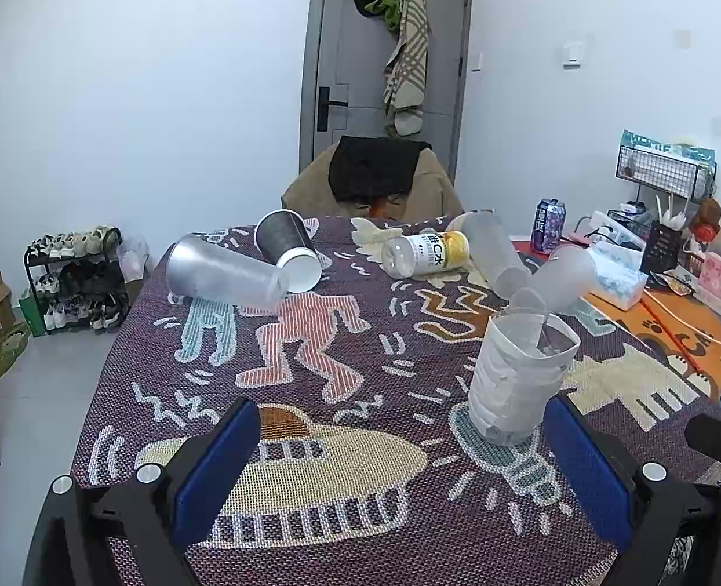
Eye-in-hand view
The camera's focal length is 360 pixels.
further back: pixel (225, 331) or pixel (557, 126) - Pixel (557, 126).
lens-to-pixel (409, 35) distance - 1.42 m.
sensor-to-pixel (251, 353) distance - 0.37 m.
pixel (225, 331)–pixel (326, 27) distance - 1.72 m.
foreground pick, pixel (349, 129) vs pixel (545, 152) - Pixel (545, 152).
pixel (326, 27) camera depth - 1.43 m.
